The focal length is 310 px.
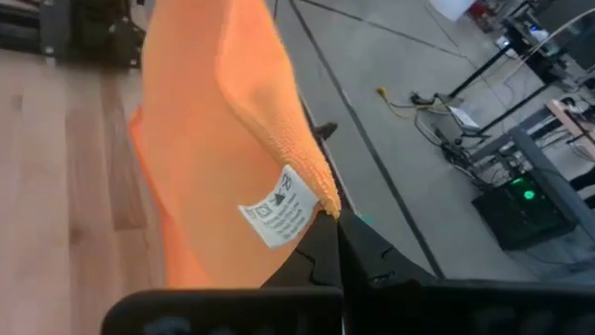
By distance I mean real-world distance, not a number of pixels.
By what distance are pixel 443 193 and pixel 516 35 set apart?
171.9 centimetres

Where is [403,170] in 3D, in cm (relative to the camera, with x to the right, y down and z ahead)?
(81.9, 2.2, 240.4)

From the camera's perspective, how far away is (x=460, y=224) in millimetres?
2370

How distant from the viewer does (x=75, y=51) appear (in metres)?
0.469

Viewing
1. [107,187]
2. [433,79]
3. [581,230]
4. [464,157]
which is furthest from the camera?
[433,79]

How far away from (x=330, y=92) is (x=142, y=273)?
7.685ft

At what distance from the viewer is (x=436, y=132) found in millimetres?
3064

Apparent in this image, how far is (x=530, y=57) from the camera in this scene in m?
2.711

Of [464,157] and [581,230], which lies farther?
[464,157]

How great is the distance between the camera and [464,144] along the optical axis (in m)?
3.080

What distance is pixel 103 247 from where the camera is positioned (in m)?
0.357

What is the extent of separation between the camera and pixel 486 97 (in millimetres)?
3135

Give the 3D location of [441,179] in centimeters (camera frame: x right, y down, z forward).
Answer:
(121.5, 9.7, 260.9)

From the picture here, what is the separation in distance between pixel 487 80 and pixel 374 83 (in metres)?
1.187

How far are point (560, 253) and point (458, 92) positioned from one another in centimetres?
189.0

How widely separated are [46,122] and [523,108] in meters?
3.451

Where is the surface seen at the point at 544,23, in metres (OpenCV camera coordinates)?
(2.153, -1.254, 2.684)

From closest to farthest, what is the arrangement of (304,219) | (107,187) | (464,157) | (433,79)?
(304,219) < (107,187) < (464,157) < (433,79)

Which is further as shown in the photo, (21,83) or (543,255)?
(543,255)

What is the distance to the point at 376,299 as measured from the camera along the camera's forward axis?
0.062 m

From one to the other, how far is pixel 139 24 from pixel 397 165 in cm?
214.0

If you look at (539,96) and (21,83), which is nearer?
(21,83)

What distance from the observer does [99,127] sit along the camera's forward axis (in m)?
0.436
